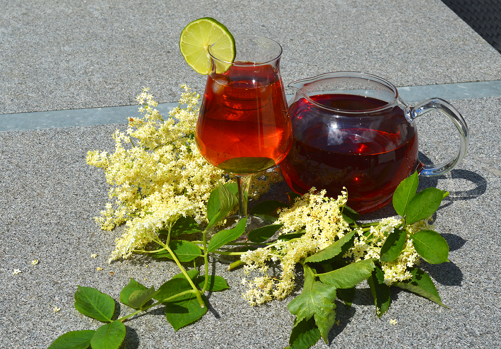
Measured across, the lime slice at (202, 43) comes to 0.049m.
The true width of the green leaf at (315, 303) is 0.037m.
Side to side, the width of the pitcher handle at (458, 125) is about 0.053m.
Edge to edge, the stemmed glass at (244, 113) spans 0.074m.
